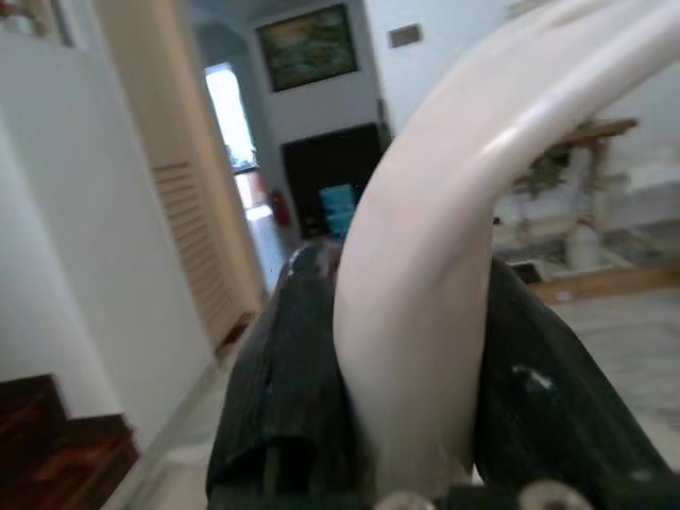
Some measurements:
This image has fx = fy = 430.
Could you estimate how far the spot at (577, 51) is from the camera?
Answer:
7.2 cm.
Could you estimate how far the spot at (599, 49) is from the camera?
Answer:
6.9 cm.
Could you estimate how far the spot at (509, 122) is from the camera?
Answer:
7.6 cm.
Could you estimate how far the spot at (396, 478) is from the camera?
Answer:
6.3 cm.
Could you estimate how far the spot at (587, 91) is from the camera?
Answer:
7.2 cm.
